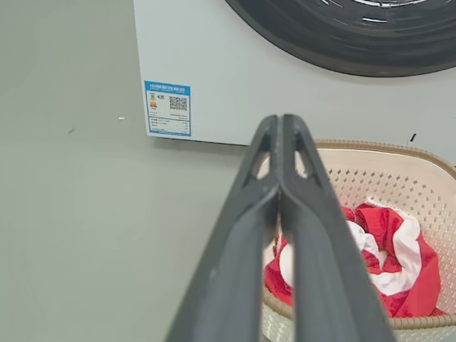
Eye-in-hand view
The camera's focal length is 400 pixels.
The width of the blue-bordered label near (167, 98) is 2.8in.
